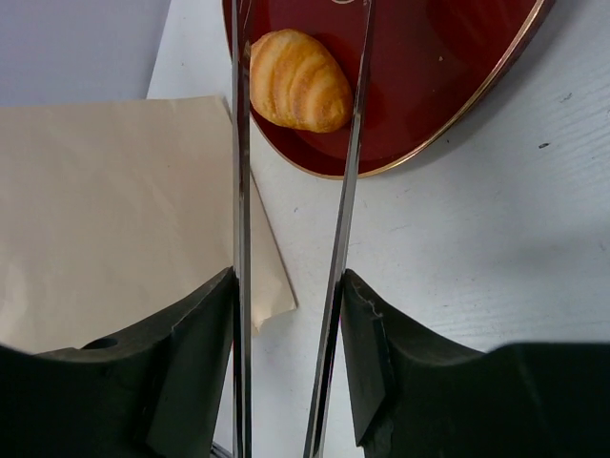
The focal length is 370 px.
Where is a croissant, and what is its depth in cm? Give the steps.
Pixel: (298, 79)
Edges: (301, 31), (301, 130)
Apparent span = 130 - 31 = 99 px
True span ≈ 7.0 cm
Depth = focal length · true span / apparent span = 370 · 7.0 / 99 = 26.2 cm
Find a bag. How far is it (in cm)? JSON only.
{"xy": [105, 219], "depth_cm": 32.8}
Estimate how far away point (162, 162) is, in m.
0.364
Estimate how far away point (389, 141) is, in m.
0.242
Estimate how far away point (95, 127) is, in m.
0.343
